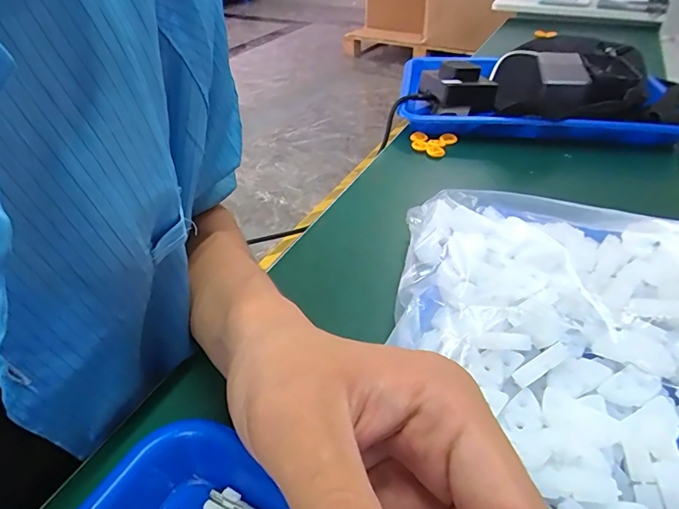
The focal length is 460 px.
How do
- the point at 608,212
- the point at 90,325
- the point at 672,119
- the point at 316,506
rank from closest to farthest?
the point at 316,506, the point at 90,325, the point at 608,212, the point at 672,119

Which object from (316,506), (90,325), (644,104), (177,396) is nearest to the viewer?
(316,506)

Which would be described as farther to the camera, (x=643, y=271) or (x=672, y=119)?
(x=672, y=119)

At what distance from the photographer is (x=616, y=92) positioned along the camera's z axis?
0.520 metres

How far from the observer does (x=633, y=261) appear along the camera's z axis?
293 mm

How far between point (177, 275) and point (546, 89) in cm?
48.5

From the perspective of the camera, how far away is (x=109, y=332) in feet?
0.686

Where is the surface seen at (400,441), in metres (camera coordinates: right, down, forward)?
(0.018, 0.056, 0.138)

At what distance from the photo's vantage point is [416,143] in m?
0.526

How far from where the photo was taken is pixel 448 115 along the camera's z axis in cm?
52.9

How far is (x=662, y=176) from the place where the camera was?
1.516 feet

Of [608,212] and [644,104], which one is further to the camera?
[644,104]

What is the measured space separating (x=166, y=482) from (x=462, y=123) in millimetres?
462

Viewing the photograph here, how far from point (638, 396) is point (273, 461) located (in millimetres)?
215

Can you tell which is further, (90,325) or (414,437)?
(90,325)

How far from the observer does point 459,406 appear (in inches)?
5.14

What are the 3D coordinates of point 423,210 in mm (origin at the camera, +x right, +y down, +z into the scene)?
(69, -36, 378)

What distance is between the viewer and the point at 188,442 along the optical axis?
222mm

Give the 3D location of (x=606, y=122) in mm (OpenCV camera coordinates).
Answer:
(288, -143, 498)

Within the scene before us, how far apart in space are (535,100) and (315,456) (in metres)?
0.561

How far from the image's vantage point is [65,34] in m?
0.160

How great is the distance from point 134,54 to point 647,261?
300 millimetres

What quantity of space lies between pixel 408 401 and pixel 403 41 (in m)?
2.870
